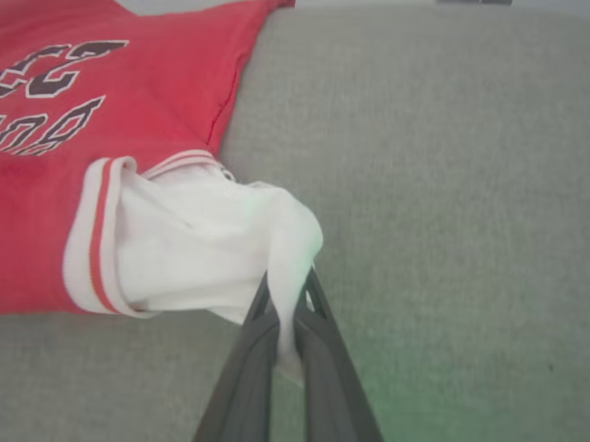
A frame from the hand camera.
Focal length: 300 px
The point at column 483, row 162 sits 19.1 centimetres from the camera.
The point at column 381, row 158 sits 19.7 centimetres from the camera.
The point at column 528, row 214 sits 18.2 centimetres from the camera.
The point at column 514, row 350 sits 15.7 centimetres from the camera.
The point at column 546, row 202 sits 18.0 centimetres from the camera.
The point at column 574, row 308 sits 16.5 centimetres from the camera.
